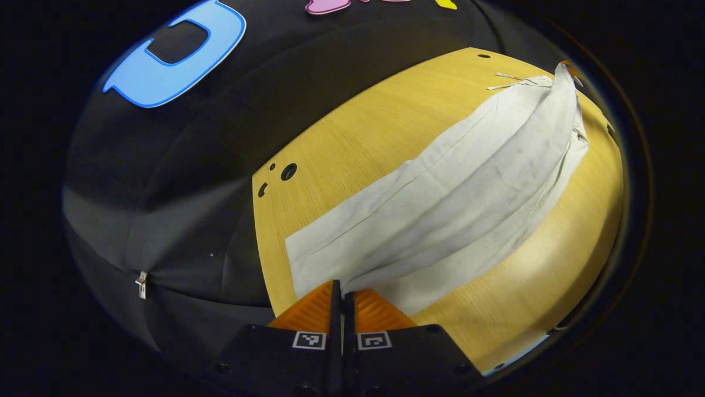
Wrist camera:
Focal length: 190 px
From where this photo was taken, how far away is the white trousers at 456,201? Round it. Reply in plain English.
Around 8 inches.
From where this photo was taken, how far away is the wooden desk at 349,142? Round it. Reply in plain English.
17 inches, roughly.
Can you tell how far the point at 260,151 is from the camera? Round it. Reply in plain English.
About 21 inches.
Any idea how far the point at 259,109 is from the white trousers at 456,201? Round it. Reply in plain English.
About 20 inches.
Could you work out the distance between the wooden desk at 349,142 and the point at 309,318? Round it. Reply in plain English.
Straight line: 17 inches.
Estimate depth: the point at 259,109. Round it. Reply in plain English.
Maybe 16 inches.
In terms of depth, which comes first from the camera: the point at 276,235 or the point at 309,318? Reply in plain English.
The point at 309,318 is closer.
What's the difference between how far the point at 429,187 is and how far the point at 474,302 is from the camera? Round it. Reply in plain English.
It's 4 inches farther away.
